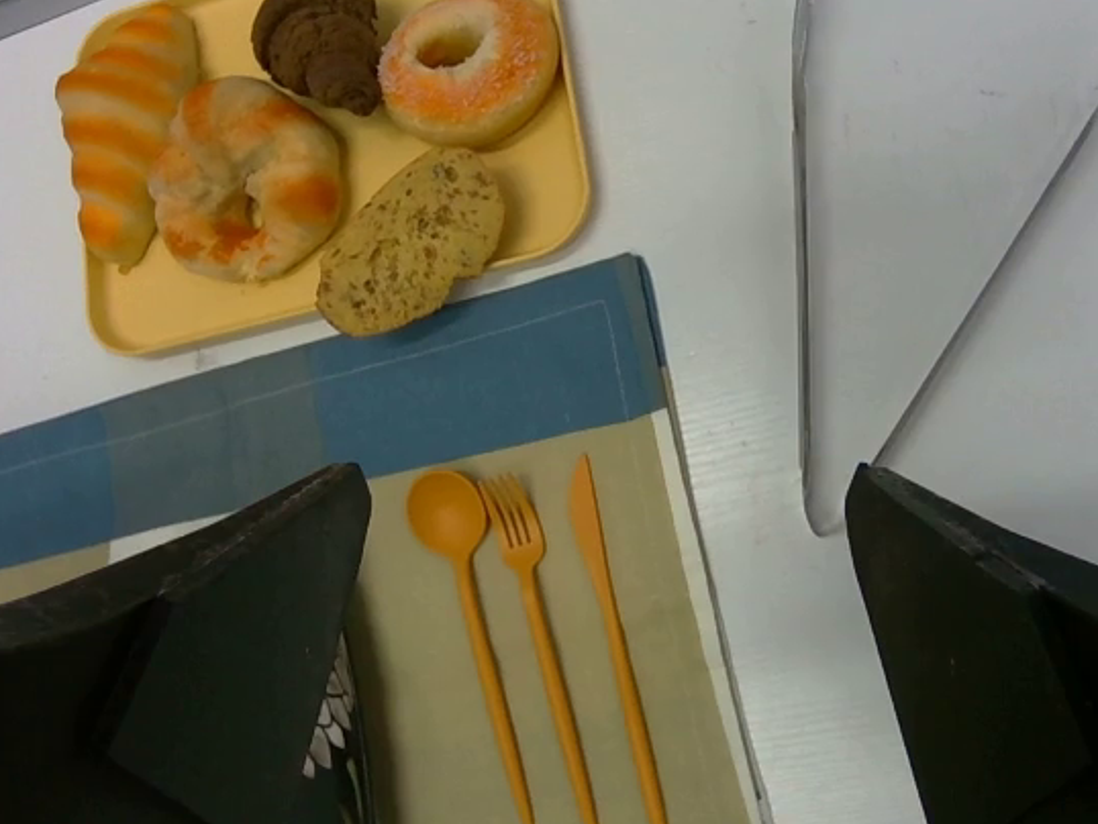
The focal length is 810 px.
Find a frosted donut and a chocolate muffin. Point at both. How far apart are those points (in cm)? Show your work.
Frosted donut: at (470, 62), depth ≈ 40.3 cm
Chocolate muffin: at (321, 31), depth ≈ 40.9 cm
Difference across the image ≈ 8.0 cm
Depth difference = 40.9 − 40.3 = 0.6 cm
Distance = √(difference across the image² + depth difference²) = √(8.0² + 0.6²) = 8.0 cm
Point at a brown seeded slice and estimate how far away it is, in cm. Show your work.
Pixel: (415, 241)
Edge pixels: (334, 326), (489, 172)
Size in the image = √((489 − 334)² + (326 − 172)²) = 218 px
Physical size ≈ 10.7 cm
Depth = focal length × physical size / size in the image = 810 × 10.7 / 218 = 39.8 cm
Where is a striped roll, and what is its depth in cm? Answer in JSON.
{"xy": [115, 125], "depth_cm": 43.8}
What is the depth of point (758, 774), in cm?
35.5
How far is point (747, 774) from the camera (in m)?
0.354
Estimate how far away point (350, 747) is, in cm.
38.2
